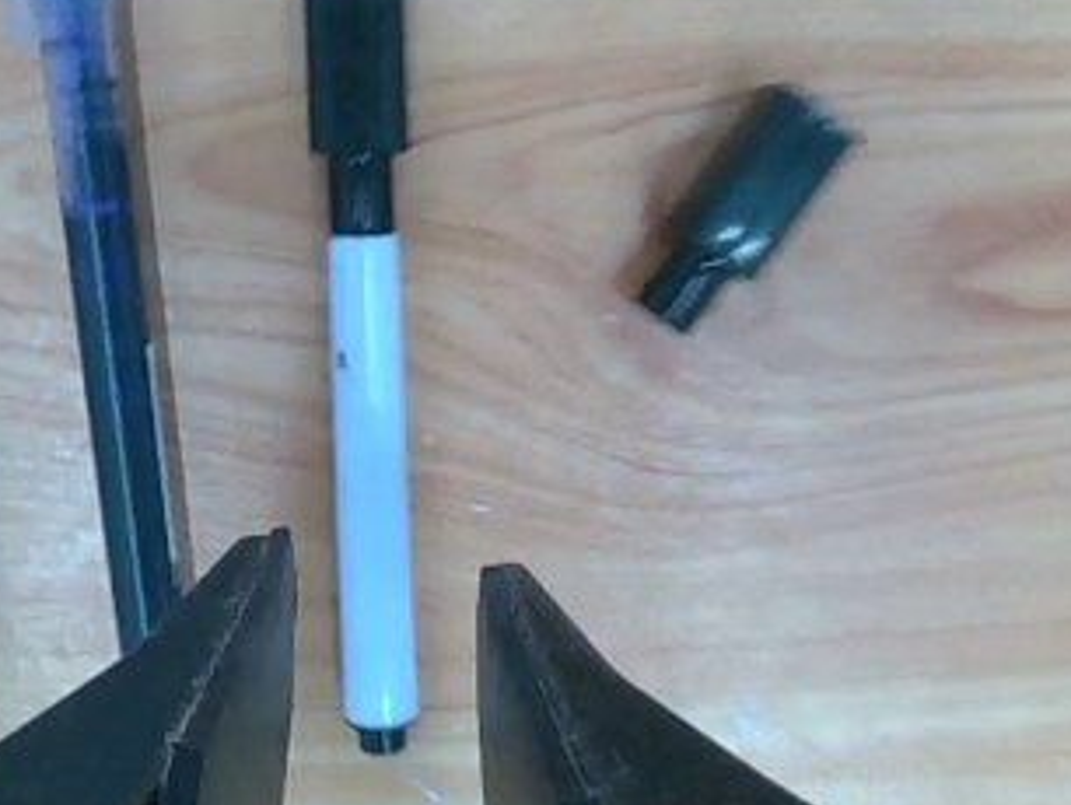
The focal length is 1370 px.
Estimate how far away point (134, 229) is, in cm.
17.9
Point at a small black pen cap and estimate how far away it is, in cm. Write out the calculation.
Position in the image: (778, 152)
Opposite edges: (662, 315), (813, 104)
Size in pixels = √((813 − 662)² + (315 − 104)²) = 259 px
Physical size ≈ 3.2 cm
Depth = focal length × physical size / size in pixels = 1370 × 3.2 / 259 = 16.9 cm
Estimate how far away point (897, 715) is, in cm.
19.5
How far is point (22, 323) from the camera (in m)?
0.186
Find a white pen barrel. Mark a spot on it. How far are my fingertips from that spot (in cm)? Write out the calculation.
Where the fingertips would meet: at (378, 578), depth ≈ 14.9 cm
White pen barrel: at (369, 264), depth ≈ 17.6 cm
Forward = object depth − fingertip depth = 17.6 − 14.9 = 2.7 cm
Right of the fingertips ≈ -0.1 cm
Down from the fingertips ≈ -3.7 cm
Total distance = √(forward² + right² + down²) = √(2.7² + (-0.1)² + (-3.7)²) = 4.6 cm
